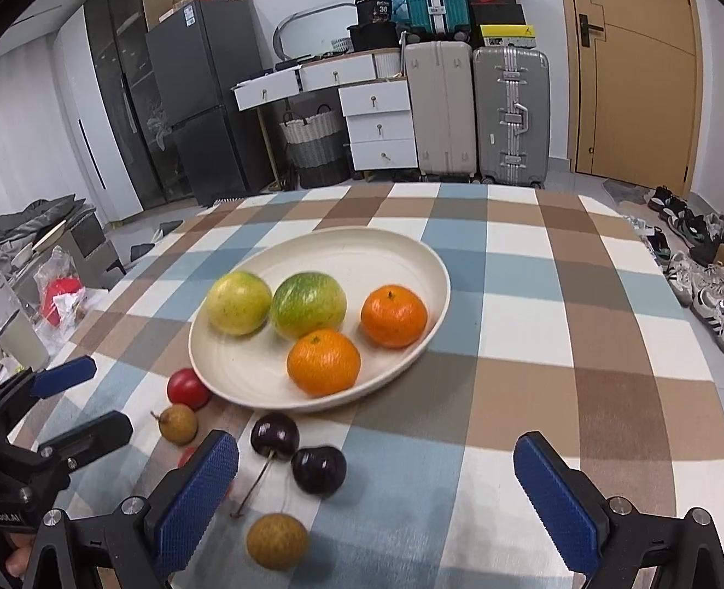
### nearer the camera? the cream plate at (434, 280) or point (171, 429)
point (171, 429)

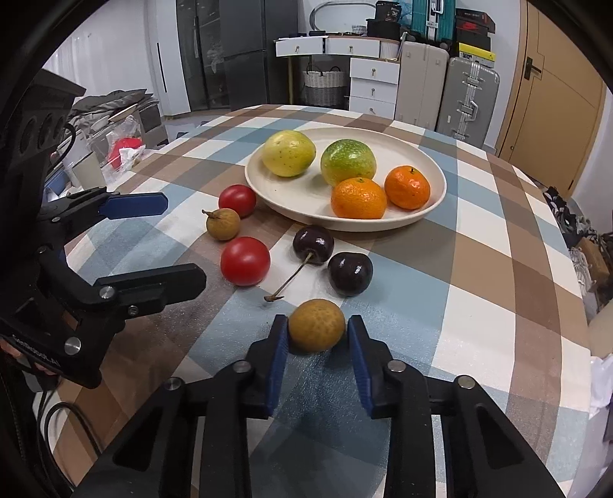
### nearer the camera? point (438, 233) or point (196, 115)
point (438, 233)

